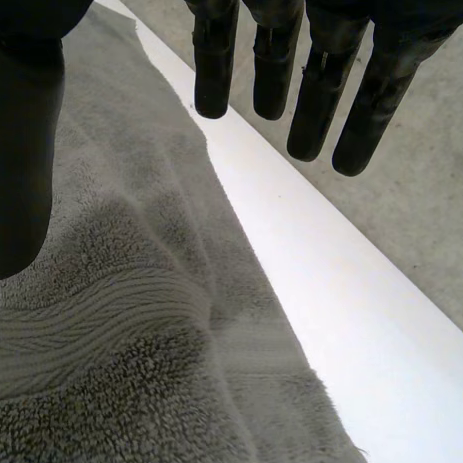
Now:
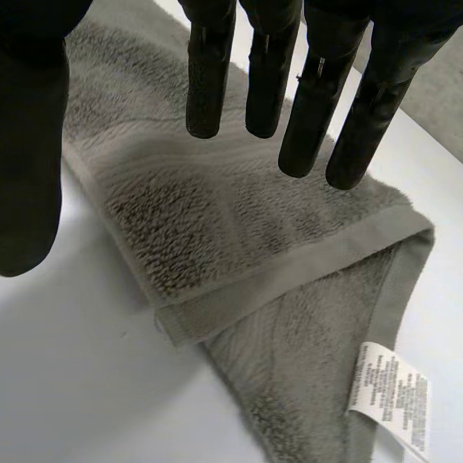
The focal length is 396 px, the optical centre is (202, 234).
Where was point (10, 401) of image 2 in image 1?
out of view
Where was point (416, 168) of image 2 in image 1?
[356, 287]
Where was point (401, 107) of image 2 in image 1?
[340, 210]
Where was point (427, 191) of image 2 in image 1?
[368, 317]
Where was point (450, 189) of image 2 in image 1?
[391, 309]
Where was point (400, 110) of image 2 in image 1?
[339, 213]
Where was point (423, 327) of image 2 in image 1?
out of view
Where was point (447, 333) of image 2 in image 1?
out of view
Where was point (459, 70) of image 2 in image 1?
[395, 180]
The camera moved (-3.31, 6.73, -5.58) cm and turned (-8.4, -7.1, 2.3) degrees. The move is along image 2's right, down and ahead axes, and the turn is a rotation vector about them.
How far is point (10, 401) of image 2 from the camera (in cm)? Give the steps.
Match in image 1: out of view, so can't triangulate
Depth ≈ 16.1 cm
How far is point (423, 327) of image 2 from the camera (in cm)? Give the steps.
Match in image 1: out of view, so can't triangulate
Depth ≈ 27.1 cm
